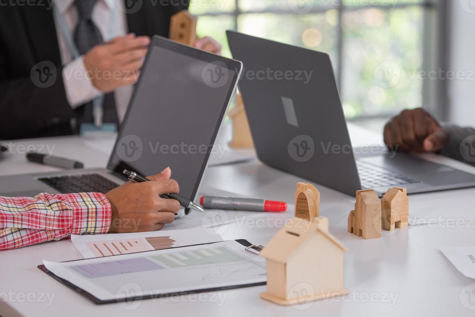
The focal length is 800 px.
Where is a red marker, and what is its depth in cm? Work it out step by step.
Location: (242, 204)
Edge pixels: (199, 201), (286, 207)
Apparent size = √((286 - 199)² + (207 - 201)²) = 87 px
Actual size ≈ 14.2 cm
Distance from the camera = focal length · actual size / apparent size = 800 · 14.2 / 87 = 130.6 cm
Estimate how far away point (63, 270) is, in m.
1.040
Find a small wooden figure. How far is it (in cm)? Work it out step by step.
Location: (304, 263)
Edge pixels: (282, 304), (327, 218)
Apparent size = √((327 - 282)² + (304 - 218)²) = 97 px
Actual size ≈ 11.5 cm
Distance from the camera = focal length · actual size / apparent size = 800 · 11.5 / 97 = 94.8 cm
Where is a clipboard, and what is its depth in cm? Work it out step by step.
Location: (156, 296)
Edge pixels: (41, 269), (265, 282)
Apparent size = √((265 - 41)² + (282 - 269)²) = 224 px
Actual size ≈ 28.4 cm
Distance from the camera = focal length · actual size / apparent size = 800 · 28.4 / 224 = 101.4 cm
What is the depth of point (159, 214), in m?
1.200
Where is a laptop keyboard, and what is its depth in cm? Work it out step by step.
Location: (80, 183)
Edge pixels: (38, 180), (118, 184)
Apparent size = √((118 - 38)² + (184 - 180)²) = 80 px
Actual size ≈ 14.7 cm
Distance from the camera = focal length · actual size / apparent size = 800 · 14.7 / 80 = 147.0 cm
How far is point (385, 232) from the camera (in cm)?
117.8
